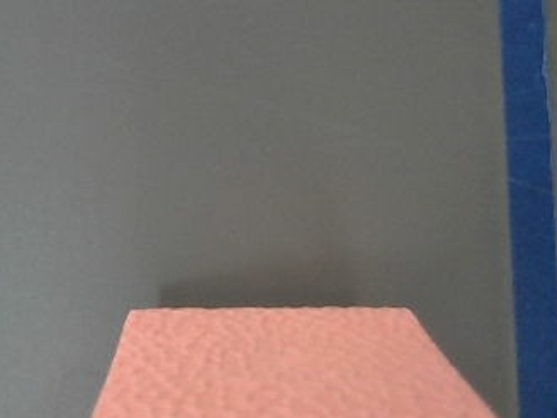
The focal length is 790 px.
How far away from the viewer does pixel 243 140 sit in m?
0.178

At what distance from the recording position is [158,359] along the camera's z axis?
5.44 inches

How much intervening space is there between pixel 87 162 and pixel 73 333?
4.0 centimetres

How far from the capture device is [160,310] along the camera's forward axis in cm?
16.3

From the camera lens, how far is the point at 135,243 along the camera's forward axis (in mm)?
179

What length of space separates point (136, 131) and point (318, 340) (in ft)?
0.210

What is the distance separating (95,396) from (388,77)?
9.9 cm

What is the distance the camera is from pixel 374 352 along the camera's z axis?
0.149 meters

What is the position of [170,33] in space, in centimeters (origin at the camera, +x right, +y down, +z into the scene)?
(-2.4, -4.0, 17.6)

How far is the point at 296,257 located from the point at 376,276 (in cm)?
1.8

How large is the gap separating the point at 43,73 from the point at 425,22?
8.7 cm

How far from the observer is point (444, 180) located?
0.180 metres

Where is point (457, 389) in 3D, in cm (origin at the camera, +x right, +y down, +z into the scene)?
(3.0, 3.0, 13.4)

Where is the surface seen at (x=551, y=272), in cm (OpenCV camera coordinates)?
(6.1, 1.4, 18.1)

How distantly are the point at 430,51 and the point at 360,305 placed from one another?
59mm

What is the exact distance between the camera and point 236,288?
180 mm

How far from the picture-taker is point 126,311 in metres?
0.180

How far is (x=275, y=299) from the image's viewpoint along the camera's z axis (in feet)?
0.593
